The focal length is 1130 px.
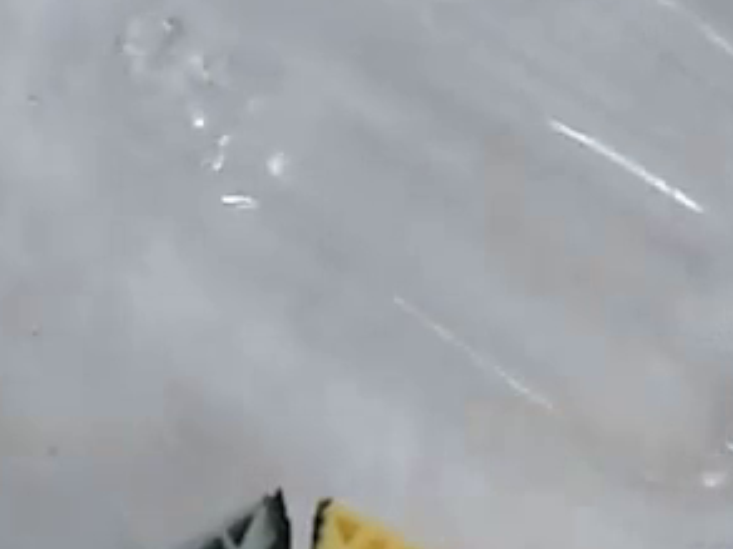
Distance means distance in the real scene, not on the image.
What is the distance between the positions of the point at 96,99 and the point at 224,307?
1.53 inches

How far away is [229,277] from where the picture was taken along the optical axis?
0.163m

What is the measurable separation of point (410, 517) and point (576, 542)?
0.022 m

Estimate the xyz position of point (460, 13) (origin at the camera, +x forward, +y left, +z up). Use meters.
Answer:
(0.170, -0.014, 0.038)

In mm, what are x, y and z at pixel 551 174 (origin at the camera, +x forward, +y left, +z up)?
(162, -26, 14)

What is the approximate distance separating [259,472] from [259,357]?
1.6cm

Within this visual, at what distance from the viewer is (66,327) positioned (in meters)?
0.164

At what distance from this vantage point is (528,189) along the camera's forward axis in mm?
161

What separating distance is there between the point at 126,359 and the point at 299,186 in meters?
0.035

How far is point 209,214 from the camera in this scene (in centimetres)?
16.6

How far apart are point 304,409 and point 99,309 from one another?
0.112 feet

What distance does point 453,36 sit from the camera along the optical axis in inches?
6.65

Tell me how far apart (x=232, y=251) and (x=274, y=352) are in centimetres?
1.6

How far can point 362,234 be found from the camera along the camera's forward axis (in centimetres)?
16.2

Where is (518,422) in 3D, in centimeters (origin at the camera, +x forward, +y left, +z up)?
(15.3, -2.1, -2.0)

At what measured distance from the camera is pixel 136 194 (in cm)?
16.8

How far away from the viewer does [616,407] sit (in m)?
0.152

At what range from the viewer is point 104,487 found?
0.157 metres
